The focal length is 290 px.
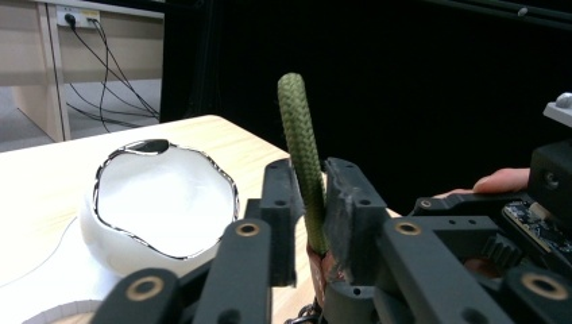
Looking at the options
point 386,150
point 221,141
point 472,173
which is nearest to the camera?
point 221,141

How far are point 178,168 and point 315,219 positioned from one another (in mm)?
234

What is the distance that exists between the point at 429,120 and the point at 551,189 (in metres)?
0.839

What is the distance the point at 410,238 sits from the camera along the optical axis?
0.067 metres

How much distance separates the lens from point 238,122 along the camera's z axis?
1.403 m

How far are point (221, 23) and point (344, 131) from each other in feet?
2.419

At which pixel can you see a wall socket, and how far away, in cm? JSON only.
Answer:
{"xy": [74, 15], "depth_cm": 127.7}

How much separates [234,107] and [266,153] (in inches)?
34.72

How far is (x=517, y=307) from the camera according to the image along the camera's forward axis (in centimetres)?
5.3

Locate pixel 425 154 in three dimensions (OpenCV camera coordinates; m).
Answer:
(0.441, -0.024, 0.924)

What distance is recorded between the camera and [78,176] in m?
0.388

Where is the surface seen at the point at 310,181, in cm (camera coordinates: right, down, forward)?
(0.8, 0.6, 9.9)

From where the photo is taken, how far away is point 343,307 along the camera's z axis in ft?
0.375

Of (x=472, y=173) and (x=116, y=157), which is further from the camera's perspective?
(x=472, y=173)

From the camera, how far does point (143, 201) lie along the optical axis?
0.978 ft

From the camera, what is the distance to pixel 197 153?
0.309 metres

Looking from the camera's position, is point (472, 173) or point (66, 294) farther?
point (472, 173)

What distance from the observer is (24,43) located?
123.1 cm
